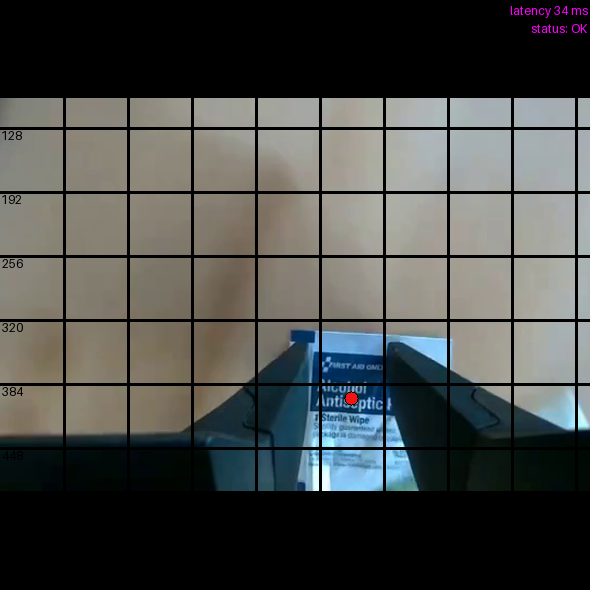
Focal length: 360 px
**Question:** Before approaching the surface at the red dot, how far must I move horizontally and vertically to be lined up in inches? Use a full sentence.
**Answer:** For the TCP to aim directly at the surface at the red dot, the required in-plane correction is 0.0 inches to the left and 0.4 inches down.

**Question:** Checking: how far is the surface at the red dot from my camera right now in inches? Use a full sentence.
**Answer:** As far as I can tell, the surface at the red dot is 4.1 inches from the camera.

